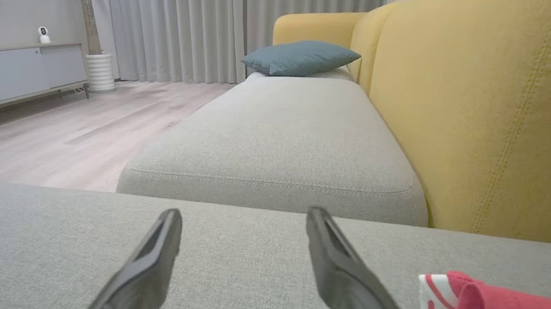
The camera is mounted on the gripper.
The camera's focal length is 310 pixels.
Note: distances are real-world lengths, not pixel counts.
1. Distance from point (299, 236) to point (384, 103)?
85cm
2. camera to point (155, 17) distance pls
365cm
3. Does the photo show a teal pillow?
Yes
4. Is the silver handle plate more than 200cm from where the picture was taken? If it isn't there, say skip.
skip
